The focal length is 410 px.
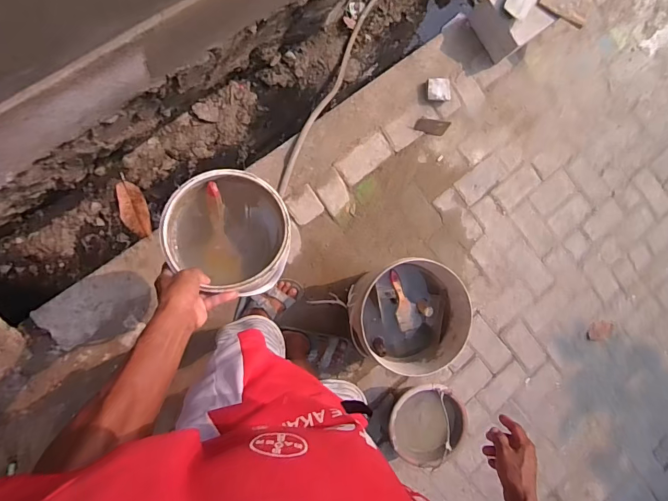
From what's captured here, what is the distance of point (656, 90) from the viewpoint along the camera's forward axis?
4.719ft

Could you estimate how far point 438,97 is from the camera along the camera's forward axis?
1.328m

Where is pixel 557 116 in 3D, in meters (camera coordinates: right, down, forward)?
(0.838, -0.500, 1.431)

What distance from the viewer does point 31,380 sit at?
114.8 cm

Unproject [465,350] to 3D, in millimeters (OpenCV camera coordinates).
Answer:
(455, 342, 1358)

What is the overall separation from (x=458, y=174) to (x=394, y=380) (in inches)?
29.10

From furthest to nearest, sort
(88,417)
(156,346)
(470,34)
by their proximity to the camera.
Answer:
(470,34), (156,346), (88,417)

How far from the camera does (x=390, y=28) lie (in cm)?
163.9

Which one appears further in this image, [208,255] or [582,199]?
[582,199]

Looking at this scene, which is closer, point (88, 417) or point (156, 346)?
point (88, 417)

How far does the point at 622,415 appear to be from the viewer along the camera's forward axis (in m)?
1.413

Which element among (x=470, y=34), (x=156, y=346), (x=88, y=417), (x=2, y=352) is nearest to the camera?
(x=88, y=417)

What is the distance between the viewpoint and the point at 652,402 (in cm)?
141.9

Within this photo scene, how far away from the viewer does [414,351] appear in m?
1.166

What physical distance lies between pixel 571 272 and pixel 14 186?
1.736 m

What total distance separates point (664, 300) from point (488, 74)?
1084 mm

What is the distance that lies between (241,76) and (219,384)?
1.331 metres

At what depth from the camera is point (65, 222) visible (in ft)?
4.838

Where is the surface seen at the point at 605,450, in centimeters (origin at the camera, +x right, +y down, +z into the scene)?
(99.9, 73.3, 140.4)

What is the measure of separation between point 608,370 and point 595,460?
1.081 ft

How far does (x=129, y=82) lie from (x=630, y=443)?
2019mm

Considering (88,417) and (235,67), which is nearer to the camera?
(88,417)

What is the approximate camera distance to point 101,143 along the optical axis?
127.6 cm
